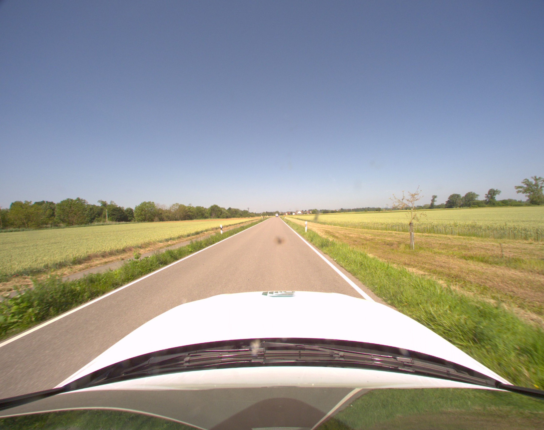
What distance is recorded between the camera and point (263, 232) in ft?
61.3

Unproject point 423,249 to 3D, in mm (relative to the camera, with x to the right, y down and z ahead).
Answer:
(7687, 1837, 10612)

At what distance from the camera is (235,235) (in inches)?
704

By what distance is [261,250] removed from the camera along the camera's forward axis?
890 cm

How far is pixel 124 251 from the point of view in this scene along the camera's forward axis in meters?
12.6

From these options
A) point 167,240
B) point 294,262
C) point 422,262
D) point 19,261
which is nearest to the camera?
point 294,262

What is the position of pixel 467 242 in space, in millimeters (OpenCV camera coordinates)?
(11609, 1710, 12333)

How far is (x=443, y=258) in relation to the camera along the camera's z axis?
28.3ft

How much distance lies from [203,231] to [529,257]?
26.2m

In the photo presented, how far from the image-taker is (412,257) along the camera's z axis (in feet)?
29.7

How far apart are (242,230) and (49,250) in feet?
50.8

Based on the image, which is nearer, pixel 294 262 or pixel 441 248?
pixel 294 262

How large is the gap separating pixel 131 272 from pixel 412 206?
13113 millimetres

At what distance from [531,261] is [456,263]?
2.15 m

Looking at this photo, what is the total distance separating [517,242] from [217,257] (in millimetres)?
16665

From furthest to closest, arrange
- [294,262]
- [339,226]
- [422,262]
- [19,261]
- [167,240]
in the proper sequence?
1. [339,226]
2. [167,240]
3. [19,261]
4. [422,262]
5. [294,262]

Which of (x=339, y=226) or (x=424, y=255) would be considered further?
(x=339, y=226)

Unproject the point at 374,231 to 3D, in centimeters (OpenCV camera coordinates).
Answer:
(1011, 181, 2087)

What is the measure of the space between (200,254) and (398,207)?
1074cm

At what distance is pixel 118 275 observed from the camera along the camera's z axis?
18.0ft

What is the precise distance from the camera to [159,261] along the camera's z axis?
7.19m

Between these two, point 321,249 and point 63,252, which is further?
point 63,252

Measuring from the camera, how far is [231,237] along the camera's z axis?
53.7ft
